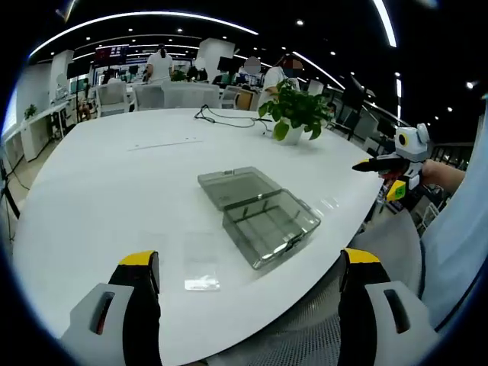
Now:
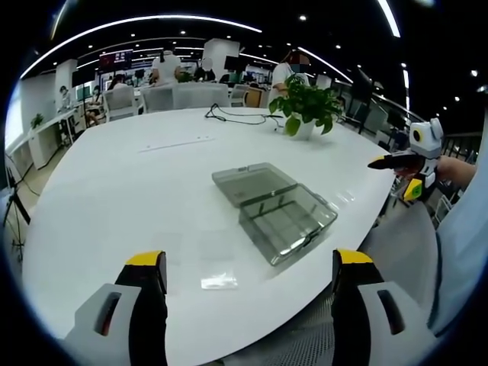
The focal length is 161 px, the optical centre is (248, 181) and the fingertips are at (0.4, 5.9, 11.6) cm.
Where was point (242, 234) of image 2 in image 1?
[225, 237]
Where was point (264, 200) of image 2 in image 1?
[248, 204]
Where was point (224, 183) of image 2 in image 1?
[210, 186]
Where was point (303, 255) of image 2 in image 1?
[284, 260]
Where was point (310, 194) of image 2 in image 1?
[294, 200]
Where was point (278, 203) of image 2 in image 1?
[262, 208]
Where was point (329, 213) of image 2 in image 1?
[312, 218]
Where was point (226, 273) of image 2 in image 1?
[209, 275]
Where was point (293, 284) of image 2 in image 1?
[275, 287]
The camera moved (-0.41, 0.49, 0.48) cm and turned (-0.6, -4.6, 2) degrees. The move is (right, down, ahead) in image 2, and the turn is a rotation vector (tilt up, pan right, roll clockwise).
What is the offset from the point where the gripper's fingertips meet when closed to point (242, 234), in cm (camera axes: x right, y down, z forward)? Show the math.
Same point in image 1: (225, 237)
Lens distortion: small
Without the rotation = (225, 237) rotated by (0.6, 4.6, -2) degrees = (240, 235)
Parallax in x = 240 - 242 = -2 px, too small to triangulate
Estimated depth ≈ 27.1 cm
Right of the camera ≈ -1.1 cm
Down from the camera ≈ 9.2 cm
From the fingertips = (right, down, depth) - fingertips = (-1.1, 9.2, 27.1) - (0.4, 5.9, 11.6) = (-1.5, 3.3, 15.5) cm
Is that point where the fingertips would close? no
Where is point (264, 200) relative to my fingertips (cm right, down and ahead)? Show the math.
Same point in image 1: (248, 204)
Lens distortion: small
Without the rotation = (248, 204) rotated by (0.6, 4.6, -2) degrees = (262, 202)
Parallax in x = 262 - 264 = -2 px, too small to triangulate
Estimated depth ≈ 30.3 cm
Right of the camera = (x - centre x) * depth / focal length = (264 - 248) * 30.3 / 161 = 3.0 cm
Down from the camera = (y - centre y) * depth / focal length = (200 - 181) * 30.3 / 161 = 3.6 cm
From the fingertips = (right, down, depth) - fingertips = (3.0, 3.6, 30.3) - (0.4, 5.9, 11.6) = (2.6, -2.3, 18.7) cm
Is that point where the fingertips would close? no
